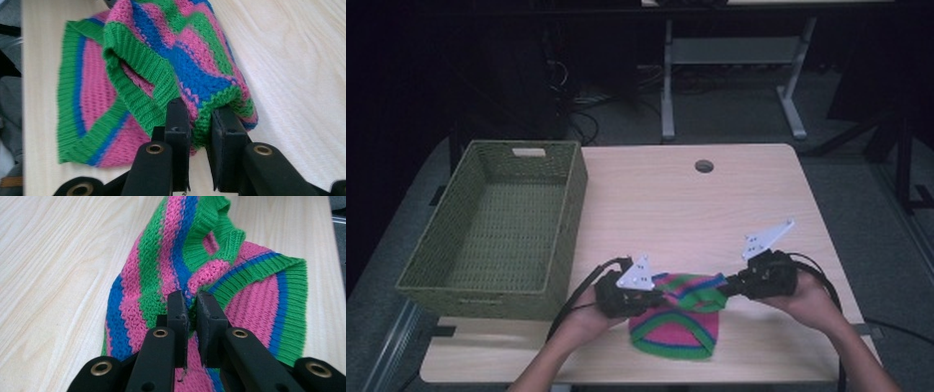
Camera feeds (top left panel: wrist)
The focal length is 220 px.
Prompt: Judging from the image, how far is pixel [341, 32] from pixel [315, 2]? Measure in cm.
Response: roughly 3.8 centimeters

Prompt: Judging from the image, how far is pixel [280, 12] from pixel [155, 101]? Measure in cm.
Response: roughly 14.3 centimeters

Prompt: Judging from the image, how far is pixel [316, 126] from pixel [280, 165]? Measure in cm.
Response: roughly 11.3 centimeters

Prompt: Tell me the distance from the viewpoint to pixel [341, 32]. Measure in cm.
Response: Pixel [341, 32] sits about 17.7 centimeters away.

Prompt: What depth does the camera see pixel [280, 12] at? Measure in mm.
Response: Roughly 197 millimeters.

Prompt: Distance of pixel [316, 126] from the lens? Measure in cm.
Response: It's roughly 15.0 centimeters from the lens.

